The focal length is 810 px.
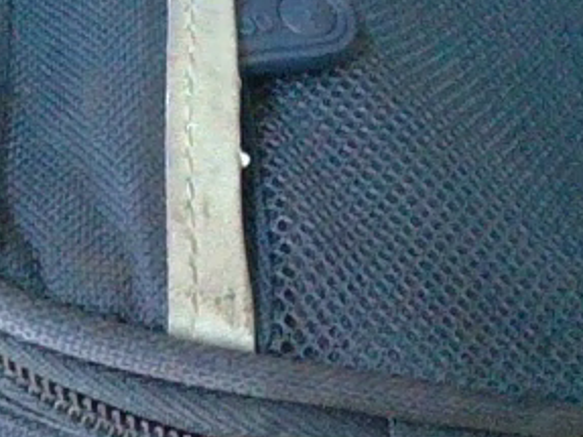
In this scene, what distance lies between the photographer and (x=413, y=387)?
0.09 metres

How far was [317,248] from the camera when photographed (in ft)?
0.31

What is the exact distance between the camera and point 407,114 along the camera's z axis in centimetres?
10.7

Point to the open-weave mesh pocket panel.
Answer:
[516,179]

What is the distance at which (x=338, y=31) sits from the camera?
0.10 metres

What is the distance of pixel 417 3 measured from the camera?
11.5cm

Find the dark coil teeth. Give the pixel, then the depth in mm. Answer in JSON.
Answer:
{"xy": [104, 415], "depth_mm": 85}

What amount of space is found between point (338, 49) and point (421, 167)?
1.8 centimetres

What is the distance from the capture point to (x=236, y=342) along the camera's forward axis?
3.41 inches

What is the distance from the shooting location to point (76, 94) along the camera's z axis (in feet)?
0.32

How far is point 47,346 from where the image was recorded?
8.1 centimetres

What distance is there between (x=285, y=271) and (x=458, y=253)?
0.02 metres

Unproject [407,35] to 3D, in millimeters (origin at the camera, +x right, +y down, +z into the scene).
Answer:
(16, -25, 112)

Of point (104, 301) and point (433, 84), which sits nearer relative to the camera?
point (104, 301)

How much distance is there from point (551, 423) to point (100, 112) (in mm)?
64

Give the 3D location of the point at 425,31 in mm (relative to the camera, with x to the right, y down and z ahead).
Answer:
(18, -26, 114)

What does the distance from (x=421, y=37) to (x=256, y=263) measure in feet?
0.14
